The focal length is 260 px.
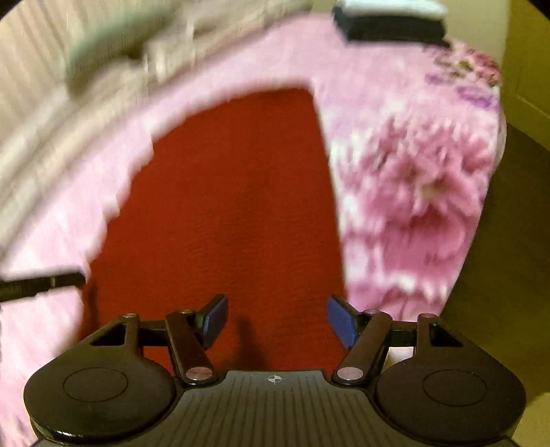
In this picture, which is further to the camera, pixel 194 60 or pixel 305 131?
pixel 194 60

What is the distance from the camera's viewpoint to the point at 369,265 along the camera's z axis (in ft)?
0.729

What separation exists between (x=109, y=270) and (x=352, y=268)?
253 millimetres

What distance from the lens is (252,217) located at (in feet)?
0.779

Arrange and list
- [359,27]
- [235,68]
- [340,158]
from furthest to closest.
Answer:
[235,68]
[359,27]
[340,158]

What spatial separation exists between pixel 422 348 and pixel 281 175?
0.749ft

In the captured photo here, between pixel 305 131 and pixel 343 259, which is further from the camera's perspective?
pixel 305 131

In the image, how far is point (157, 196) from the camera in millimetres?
284

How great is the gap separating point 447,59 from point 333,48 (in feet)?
1.022

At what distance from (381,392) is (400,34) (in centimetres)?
74.7

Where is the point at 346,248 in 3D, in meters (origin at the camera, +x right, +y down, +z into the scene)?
(0.067, 0.010, 0.236)

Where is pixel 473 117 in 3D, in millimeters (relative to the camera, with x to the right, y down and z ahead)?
(333, -202, 299)

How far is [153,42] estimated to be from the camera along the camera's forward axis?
52.5 centimetres

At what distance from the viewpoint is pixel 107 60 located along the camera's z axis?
0.461 meters

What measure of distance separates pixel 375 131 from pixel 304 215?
188mm

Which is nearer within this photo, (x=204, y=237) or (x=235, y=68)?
(x=204, y=237)

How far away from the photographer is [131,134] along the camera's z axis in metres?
0.506

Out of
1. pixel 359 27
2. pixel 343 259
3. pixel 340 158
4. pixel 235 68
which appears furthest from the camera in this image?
pixel 235 68

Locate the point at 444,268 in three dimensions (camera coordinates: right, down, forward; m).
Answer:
(0.160, 0.028, 0.203)

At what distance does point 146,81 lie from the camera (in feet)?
1.728

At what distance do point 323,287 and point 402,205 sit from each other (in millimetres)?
130

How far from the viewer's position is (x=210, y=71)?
24.04 inches

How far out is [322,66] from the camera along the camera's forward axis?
470mm
